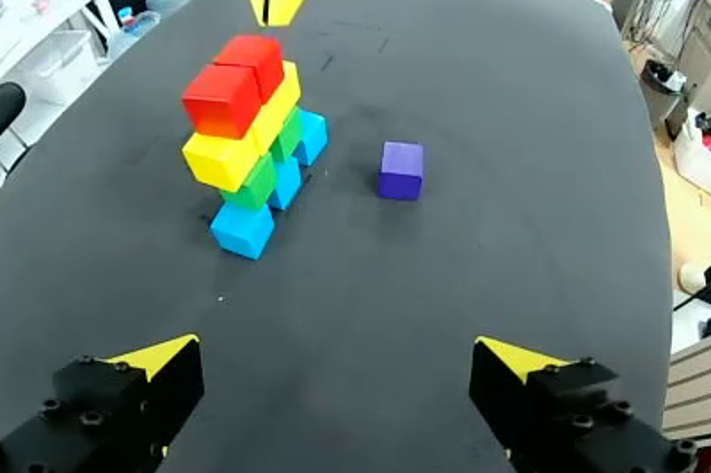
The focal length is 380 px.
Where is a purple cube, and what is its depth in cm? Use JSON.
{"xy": [402, 160], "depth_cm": 26.3}
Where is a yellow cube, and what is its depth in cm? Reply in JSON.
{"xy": [221, 162], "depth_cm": 19.6}
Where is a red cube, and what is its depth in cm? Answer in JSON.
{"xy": [256, 54], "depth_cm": 20.1}
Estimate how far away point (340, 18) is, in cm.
44.1
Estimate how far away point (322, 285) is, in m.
0.245
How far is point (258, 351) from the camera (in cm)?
22.1
